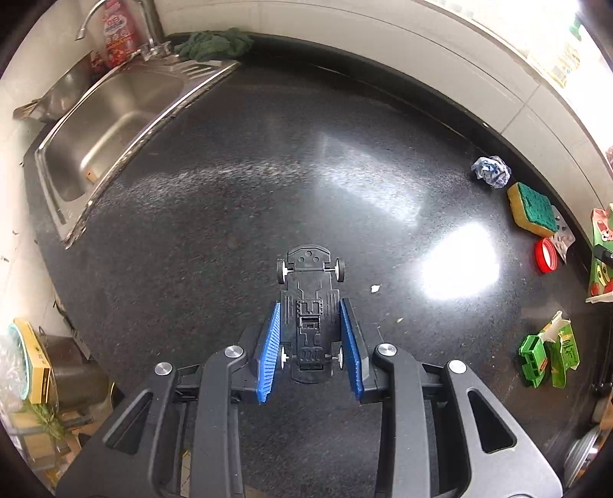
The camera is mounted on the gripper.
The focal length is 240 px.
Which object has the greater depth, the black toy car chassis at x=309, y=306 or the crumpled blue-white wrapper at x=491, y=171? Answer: the crumpled blue-white wrapper
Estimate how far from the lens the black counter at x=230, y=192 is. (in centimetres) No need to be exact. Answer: 21 centimeters
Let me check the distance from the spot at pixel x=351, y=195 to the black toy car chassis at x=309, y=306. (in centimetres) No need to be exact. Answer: 14 centimeters
